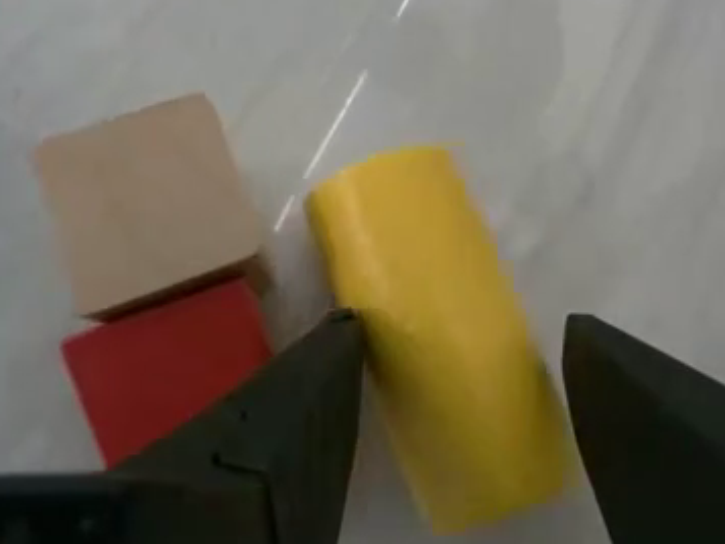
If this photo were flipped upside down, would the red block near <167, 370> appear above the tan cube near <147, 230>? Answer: yes
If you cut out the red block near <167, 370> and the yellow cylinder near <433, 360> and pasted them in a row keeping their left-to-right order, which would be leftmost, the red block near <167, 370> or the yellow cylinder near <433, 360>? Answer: the red block
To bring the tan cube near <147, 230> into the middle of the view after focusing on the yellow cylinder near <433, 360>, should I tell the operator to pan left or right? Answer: left
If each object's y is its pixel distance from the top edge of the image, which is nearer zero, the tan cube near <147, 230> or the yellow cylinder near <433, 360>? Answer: the tan cube
